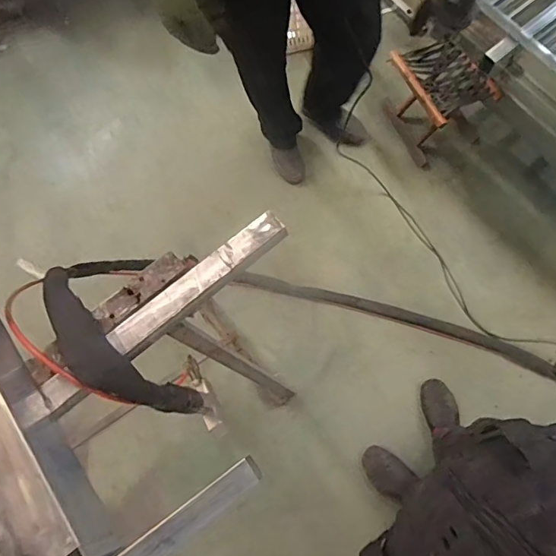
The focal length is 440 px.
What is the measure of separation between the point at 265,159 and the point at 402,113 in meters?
0.50

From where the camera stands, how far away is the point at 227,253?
2.188 ft

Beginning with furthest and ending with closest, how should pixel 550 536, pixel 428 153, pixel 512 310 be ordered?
1. pixel 428 153
2. pixel 512 310
3. pixel 550 536

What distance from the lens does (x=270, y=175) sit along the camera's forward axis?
1464 millimetres

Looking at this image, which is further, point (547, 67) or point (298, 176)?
point (298, 176)

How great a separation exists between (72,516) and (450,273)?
1149 millimetres

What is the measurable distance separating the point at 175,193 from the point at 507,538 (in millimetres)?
1444

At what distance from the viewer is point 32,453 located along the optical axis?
22.03 inches

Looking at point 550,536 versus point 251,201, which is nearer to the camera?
point 550,536

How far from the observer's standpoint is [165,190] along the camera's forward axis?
1.55 metres

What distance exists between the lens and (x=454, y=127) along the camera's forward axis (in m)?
1.46

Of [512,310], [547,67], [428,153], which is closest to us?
[547,67]

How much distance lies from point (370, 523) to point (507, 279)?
81.5cm

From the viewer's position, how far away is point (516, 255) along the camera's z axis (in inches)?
53.28

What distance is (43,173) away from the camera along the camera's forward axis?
1.55 metres

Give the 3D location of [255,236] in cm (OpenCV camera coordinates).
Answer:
(-2.9, -6.4, 66.7)

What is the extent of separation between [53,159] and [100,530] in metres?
1.33

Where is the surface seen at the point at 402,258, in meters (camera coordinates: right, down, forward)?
(0.410, -0.067, 1.399)

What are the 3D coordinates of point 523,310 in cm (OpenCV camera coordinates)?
(75.5, 9.6, 128.0)

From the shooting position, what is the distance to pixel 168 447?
131.3cm

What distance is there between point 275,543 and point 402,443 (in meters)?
0.44

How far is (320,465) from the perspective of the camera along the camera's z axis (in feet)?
4.27
